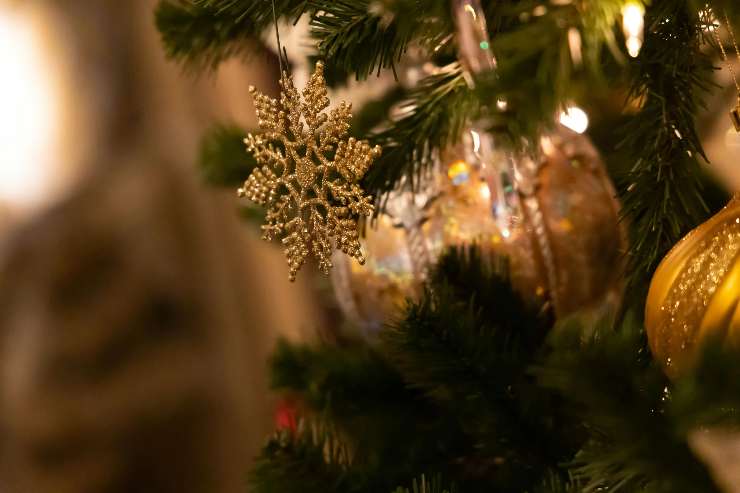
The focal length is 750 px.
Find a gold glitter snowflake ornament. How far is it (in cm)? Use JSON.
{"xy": [309, 174], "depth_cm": 31.4}
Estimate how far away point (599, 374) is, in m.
0.193
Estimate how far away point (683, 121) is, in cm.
27.6
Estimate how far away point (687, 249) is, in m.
0.252
